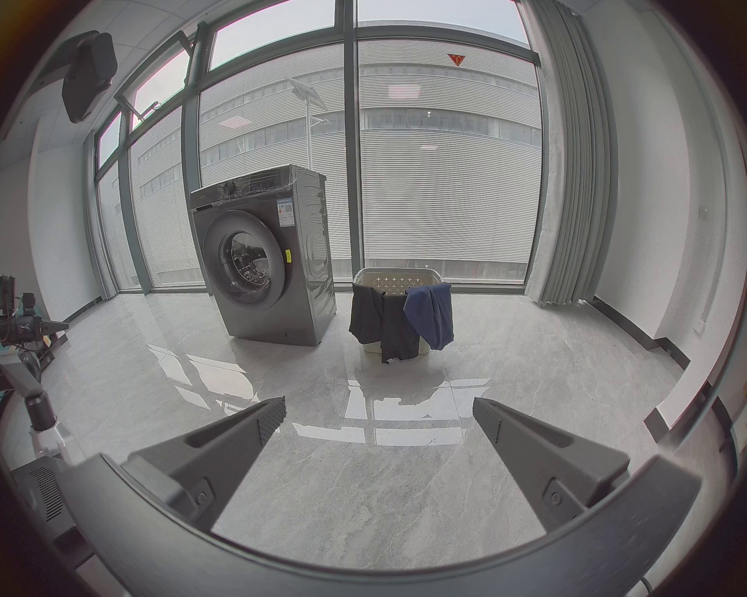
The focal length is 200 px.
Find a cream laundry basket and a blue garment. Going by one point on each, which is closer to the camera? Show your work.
Cream laundry basket: at (392, 277), depth ≈ 102.6 cm
Blue garment: at (430, 314), depth ≈ 75.3 cm
Comparison: 75.3 < 102.6
Answer: blue garment
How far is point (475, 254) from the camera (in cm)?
151.1
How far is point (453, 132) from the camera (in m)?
1.12
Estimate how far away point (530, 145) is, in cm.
107.3
